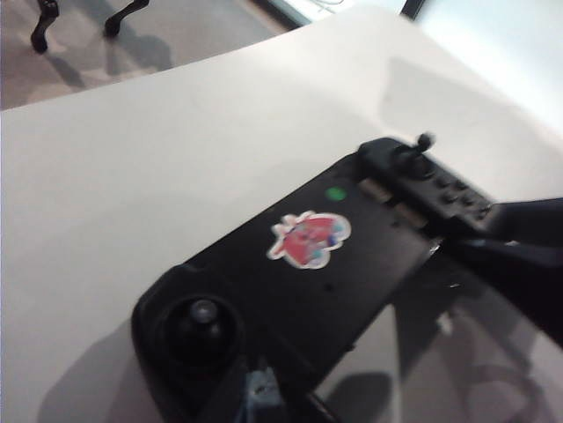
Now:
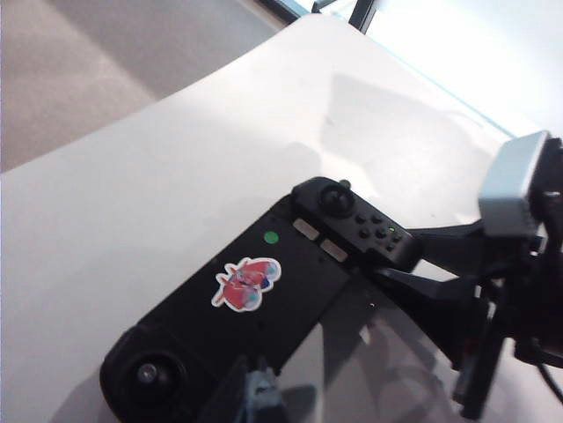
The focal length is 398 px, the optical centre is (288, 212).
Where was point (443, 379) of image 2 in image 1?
[542, 384]
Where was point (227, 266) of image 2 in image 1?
[286, 217]
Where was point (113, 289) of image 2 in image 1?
[148, 235]
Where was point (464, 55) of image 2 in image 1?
[493, 90]
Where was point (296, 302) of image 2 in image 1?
[369, 266]
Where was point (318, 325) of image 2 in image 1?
[390, 305]
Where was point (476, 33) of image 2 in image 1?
[506, 69]
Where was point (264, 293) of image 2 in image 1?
[331, 252]
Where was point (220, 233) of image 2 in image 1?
[272, 193]
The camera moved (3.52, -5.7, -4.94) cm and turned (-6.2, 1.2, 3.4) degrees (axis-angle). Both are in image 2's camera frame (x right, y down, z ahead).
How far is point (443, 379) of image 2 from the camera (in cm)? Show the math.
Match in image 1: (542, 384)
Lens distortion: small
Corrected for the turn = (542, 384) rotated by (6.2, -1.2, -3.4) degrees = (529, 319)
Parallax in x = 529 − 443 = 86 px
Pixels from centre = 529 − 288 = 241 px
Depth = (focal length × move right − pixels from centre × move ahead) / parallax = (398 × 3.52 − 241 × (-4.94)) / 86 = (1400.96 − (-1190.54)) / 86 = 2591.5 / 86 = 30.1 cm
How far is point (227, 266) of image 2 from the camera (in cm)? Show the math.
Match in image 1: (286, 217)
Lens distortion: small
Corrected for the turn = (286, 217) rotated by (6.2, -1.2, -3.4) degrees = (277, 174)
Parallax in y = 174 − 266 = -92 px
Pixels from centre = 174 − 212 = -38 px
Depth = (focal length × move down − pixels from centre × move ahead) / parallax = (398 × (-5.7) − (-38) × (-4.94)) / (-92) = (-2268.6 − 187.72) / (-92) = -2456.32 / (-92) = 26.7 cm
